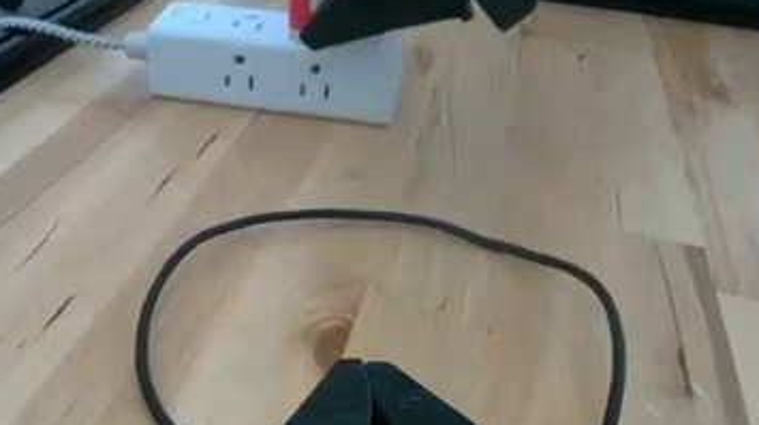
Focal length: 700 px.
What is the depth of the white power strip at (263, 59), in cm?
38.8
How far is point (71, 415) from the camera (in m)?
0.210
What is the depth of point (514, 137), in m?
0.368
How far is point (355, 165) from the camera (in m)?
0.336
